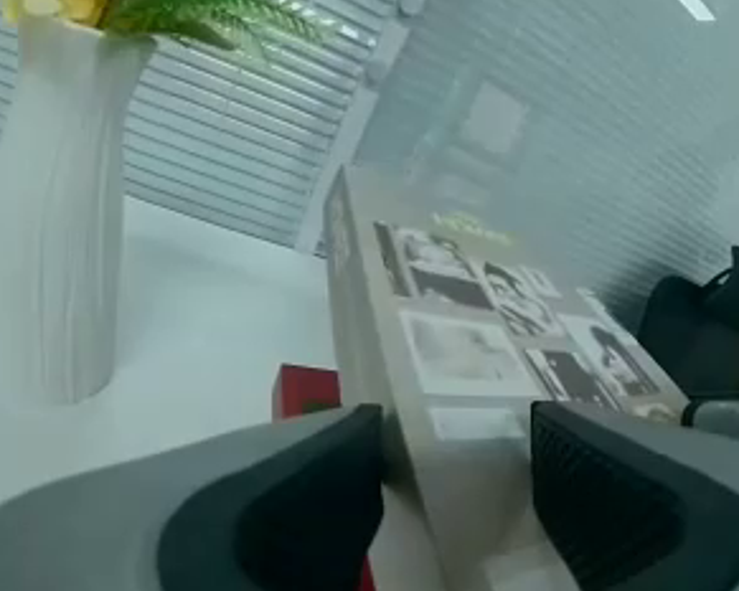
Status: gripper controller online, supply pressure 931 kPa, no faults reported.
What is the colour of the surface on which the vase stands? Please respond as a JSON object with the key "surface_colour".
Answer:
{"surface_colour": "white"}
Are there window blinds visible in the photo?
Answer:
Yes, blinds with horizontal slats are visible in the background.
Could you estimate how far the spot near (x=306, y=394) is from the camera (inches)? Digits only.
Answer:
12
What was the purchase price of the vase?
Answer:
The purchase price of the vase cannot be determined from the photo.
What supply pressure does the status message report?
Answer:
931 kPa
